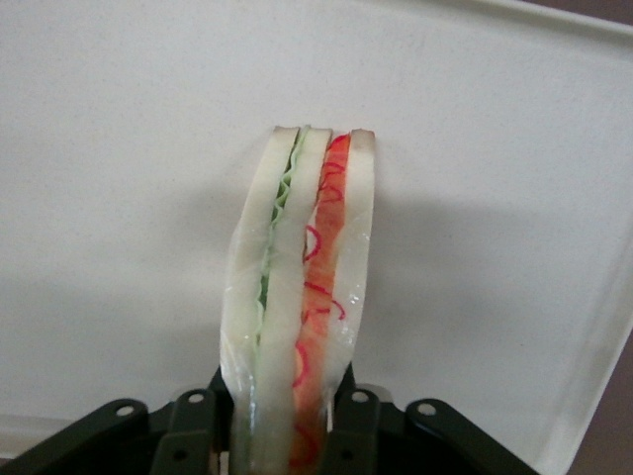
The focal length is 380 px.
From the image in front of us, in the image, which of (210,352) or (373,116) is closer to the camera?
(373,116)

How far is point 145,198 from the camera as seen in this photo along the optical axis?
182 millimetres

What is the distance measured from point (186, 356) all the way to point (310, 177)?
0.409ft

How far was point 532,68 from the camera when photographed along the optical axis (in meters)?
0.173

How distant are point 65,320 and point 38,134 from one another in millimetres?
93

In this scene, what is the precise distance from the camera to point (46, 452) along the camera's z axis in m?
0.093

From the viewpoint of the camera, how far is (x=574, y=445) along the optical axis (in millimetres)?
237

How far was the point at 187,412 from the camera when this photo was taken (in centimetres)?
11.0

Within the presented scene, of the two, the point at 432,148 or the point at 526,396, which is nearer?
the point at 432,148

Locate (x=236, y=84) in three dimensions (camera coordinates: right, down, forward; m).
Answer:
(-0.037, -0.070, 0.170)

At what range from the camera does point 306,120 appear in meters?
0.175

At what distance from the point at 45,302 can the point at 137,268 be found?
5.2 cm

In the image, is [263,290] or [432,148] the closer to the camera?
[263,290]

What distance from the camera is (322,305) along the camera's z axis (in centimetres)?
12.7

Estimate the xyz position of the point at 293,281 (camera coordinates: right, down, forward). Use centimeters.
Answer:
(-0.9, 1.3, 12.8)

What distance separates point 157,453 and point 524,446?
23.5cm

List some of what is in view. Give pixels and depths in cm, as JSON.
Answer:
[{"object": "sandwich", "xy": [297, 297], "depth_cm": 12.7}, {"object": "tray", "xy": [119, 100], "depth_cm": 16.9}]

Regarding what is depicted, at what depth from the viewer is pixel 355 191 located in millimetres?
148
